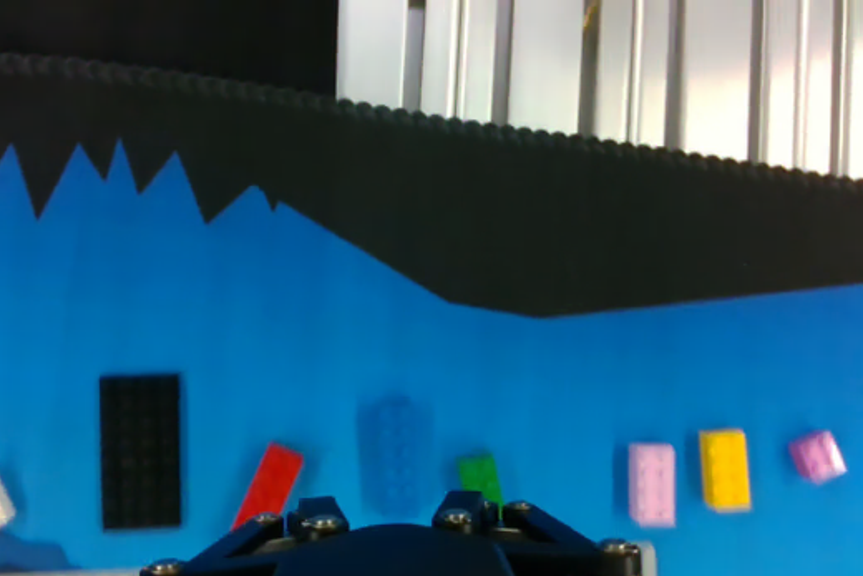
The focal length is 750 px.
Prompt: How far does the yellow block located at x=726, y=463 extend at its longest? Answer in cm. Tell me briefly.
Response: Looks like 3.6 centimeters.

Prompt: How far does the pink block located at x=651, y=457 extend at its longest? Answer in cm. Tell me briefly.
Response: Looks like 3.6 centimeters.

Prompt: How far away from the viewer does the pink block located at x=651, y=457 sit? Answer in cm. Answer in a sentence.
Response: Its depth is about 32.7 centimeters.

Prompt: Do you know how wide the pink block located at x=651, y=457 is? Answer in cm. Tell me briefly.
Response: Looks like 1.9 centimeters.

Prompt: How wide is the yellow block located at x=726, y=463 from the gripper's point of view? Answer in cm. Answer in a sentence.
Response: That'd be about 1.9 centimeters.

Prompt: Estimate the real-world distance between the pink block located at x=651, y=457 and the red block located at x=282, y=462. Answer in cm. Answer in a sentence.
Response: That's roughly 15.9 centimeters.

